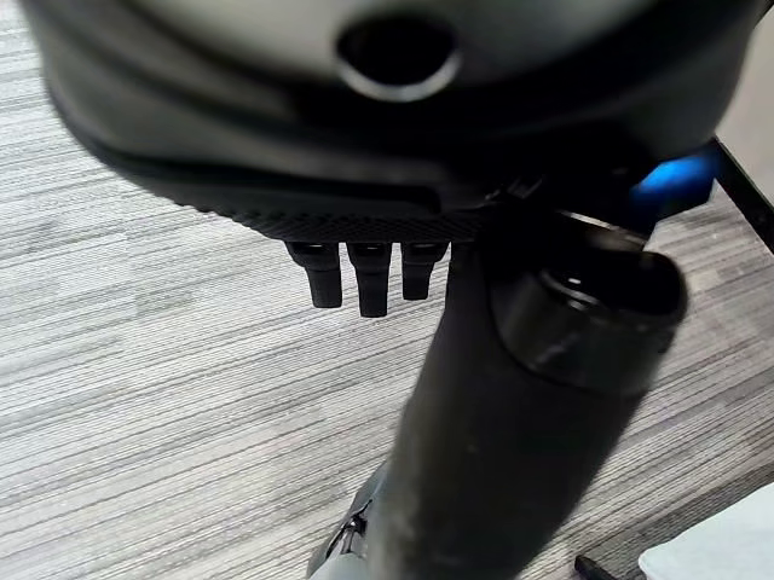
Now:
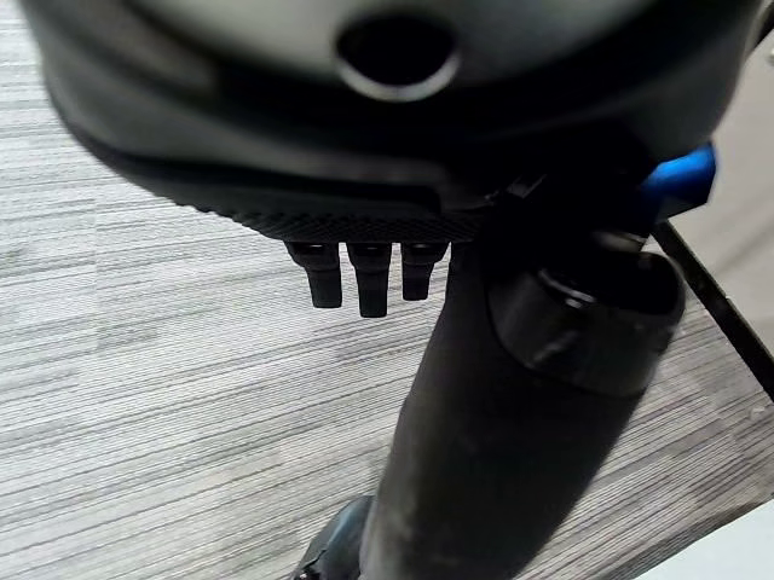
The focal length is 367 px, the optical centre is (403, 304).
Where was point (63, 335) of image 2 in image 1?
[103, 303]
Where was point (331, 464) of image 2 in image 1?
[372, 419]
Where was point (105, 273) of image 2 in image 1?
[135, 241]
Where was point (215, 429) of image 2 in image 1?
[258, 388]
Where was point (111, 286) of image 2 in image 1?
[143, 253]
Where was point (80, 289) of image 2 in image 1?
[113, 258]
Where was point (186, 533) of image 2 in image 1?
[239, 486]
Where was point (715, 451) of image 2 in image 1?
[771, 398]
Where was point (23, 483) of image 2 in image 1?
[83, 445]
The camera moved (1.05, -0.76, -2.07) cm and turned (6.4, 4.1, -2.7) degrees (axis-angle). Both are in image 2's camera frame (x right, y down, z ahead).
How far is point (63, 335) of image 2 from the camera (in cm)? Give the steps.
In image 1: (103, 303)
Lens distortion: small
Without the rotation = (103, 303) rotated by (-6.4, -4.1, 2.7) degrees = (54, 330)
Parallax in x = 54 - 63 = -9 px, too small to triangulate
Estimated depth ≈ 47.9 cm
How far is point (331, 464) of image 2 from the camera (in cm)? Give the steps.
In image 1: (372, 419)
Lens distortion: small
Without the rotation = (372, 419) rotated by (-6.4, -4.1, 2.7) degrees = (337, 465)
Parallax in x = 337 - 331 = 6 px, too small to triangulate
Estimated depth ≈ 48.3 cm
